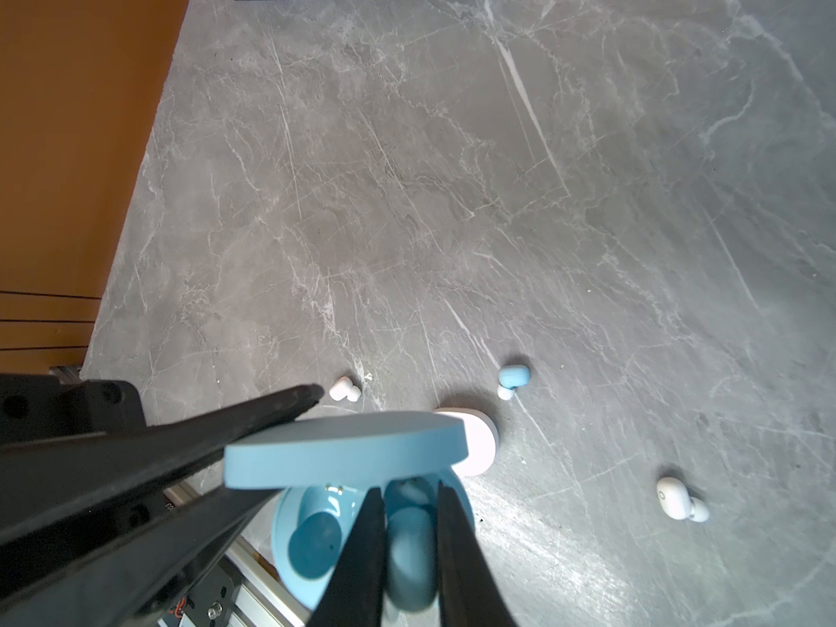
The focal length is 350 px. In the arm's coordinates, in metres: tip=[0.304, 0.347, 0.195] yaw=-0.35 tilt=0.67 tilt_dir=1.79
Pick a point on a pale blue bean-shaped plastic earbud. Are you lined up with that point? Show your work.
Pale blue bean-shaped plastic earbud: pixel (409, 549)
Spot straight below the gripper: (509, 402)
Gap right in the image ≈ 0.007 m, after correcting for the viewing angle (in raw pixels, the point is left of the landing spot)
Gap up in the image ≈ 0.001 m
Image right, in the arm's axes = (cos(yaw), sin(yaw)) = (cos(-0.35), sin(-0.35)) = (0.939, -0.343)
Image up, in the arm's axes = (-sin(yaw), cos(yaw)) = (0.343, 0.939)
Move = gap right × image right + gap up × image up = 0.007 × (0.939, -0.343) + 0.001 × (0.343, 0.939) = (0.007, -0.001) m
Target = tip + move = (0.304, 0.347) + (0.007, -0.001) = (0.311, 0.346) m
Distance to move = √(0.007² + (-0.001)²) = 0.007 m
Lined up (within 0.02 m)? 0.007 < 0.02, so yes
